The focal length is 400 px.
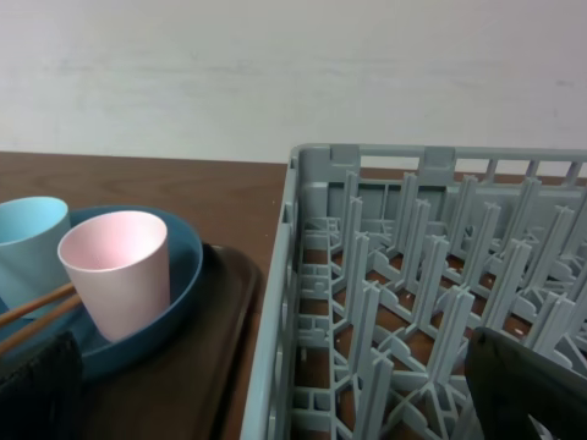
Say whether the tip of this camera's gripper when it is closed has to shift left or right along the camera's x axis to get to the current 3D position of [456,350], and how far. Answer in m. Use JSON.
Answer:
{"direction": "right", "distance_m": 0.109}

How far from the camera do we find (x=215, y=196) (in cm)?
51.3

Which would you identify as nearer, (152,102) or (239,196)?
(239,196)

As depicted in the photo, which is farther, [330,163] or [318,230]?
[318,230]

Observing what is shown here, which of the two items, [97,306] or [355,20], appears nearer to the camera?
[97,306]

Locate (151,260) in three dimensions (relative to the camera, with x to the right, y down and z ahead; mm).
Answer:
(-94, 27, 256)

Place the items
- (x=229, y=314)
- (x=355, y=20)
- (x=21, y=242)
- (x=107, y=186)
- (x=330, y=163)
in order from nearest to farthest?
(x=21, y=242) → (x=229, y=314) → (x=330, y=163) → (x=355, y=20) → (x=107, y=186)

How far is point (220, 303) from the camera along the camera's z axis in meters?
0.34

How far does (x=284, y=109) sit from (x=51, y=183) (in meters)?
0.35

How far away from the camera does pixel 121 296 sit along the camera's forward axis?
257mm

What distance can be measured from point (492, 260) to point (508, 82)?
0.26 metres

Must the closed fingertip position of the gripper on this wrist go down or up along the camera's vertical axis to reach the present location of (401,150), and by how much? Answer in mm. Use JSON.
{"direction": "up", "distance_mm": 101}

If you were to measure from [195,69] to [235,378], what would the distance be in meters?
0.43

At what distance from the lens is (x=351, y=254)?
34.5 centimetres

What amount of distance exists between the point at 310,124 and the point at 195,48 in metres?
0.19

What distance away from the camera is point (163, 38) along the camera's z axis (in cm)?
52.3

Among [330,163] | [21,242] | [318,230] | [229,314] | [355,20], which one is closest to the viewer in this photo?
[21,242]

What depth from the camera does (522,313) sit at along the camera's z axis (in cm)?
33.6

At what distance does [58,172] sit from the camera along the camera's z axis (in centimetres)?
57.1

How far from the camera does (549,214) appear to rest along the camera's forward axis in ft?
1.41

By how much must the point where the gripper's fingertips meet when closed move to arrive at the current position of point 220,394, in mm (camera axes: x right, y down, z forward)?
(-42, 83, 169)

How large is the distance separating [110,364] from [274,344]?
0.14 meters

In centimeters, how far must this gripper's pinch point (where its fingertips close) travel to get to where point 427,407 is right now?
20.1

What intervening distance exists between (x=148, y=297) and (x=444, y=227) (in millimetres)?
298

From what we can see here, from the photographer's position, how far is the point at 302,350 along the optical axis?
298mm

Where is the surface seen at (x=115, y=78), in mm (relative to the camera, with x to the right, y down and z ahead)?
(-260, -206, 558)

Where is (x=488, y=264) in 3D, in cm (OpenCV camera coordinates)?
(18.2, 4.2, 38.6)
